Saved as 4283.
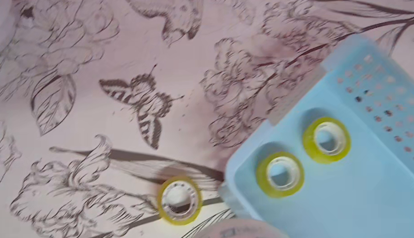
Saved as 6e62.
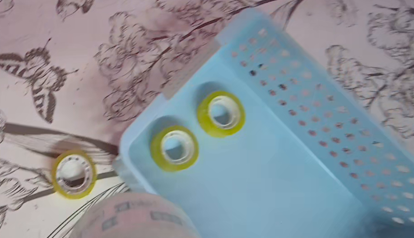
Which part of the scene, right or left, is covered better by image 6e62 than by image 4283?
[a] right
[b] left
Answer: a
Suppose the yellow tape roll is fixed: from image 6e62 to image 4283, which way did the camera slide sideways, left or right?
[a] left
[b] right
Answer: a
